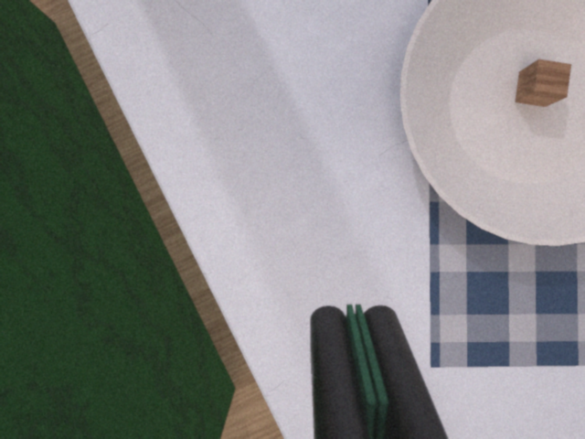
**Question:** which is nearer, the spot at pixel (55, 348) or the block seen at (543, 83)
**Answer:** The block seen at (543, 83).

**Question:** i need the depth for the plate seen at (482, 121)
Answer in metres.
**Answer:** Approximately 0.22m.

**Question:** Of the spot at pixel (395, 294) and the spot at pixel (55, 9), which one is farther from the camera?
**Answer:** The spot at pixel (55, 9).

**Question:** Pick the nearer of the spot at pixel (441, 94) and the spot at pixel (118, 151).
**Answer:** The spot at pixel (441, 94).

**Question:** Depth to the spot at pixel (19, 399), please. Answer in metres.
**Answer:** Approximately 0.40m.

